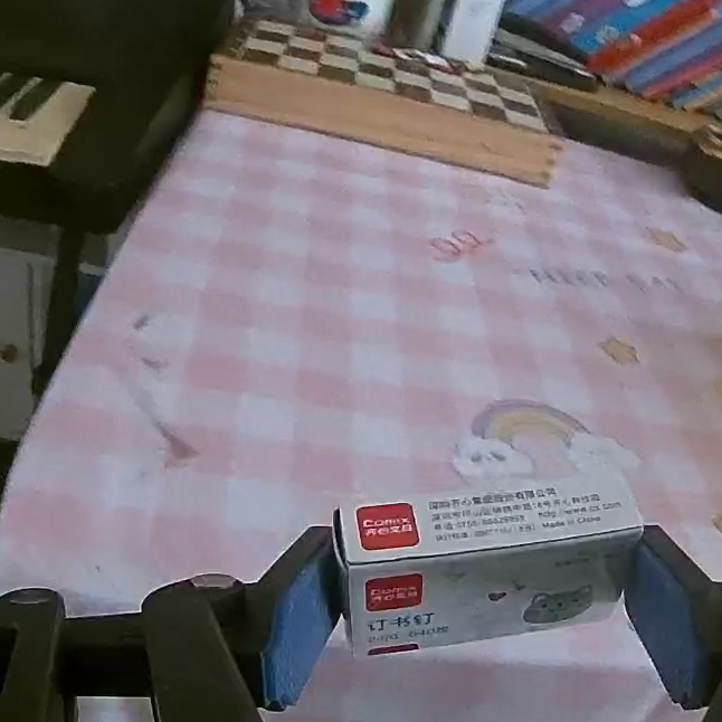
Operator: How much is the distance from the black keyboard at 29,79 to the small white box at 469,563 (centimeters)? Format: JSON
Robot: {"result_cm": 55.6}
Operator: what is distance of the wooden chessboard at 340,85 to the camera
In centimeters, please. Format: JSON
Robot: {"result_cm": 60.9}
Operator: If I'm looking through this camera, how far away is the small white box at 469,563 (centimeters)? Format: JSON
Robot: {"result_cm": 13.1}
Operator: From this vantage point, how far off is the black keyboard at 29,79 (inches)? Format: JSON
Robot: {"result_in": 20.5}
